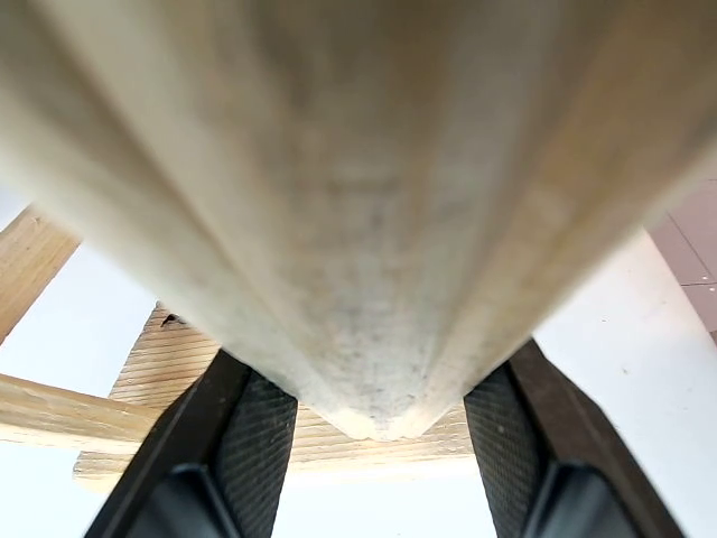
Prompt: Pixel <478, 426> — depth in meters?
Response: ~0.077 m.

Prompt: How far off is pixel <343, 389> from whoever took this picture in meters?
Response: ~0.070 m.

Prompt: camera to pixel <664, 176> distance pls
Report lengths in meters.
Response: ~0.036 m.

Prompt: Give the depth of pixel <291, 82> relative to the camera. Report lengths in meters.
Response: ~0.028 m.

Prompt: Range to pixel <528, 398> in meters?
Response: ~0.058 m.

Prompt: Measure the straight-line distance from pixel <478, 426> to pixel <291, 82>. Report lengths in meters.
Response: ~0.075 m.

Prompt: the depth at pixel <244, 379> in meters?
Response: ~0.064 m.

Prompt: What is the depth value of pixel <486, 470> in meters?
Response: ~0.074 m.

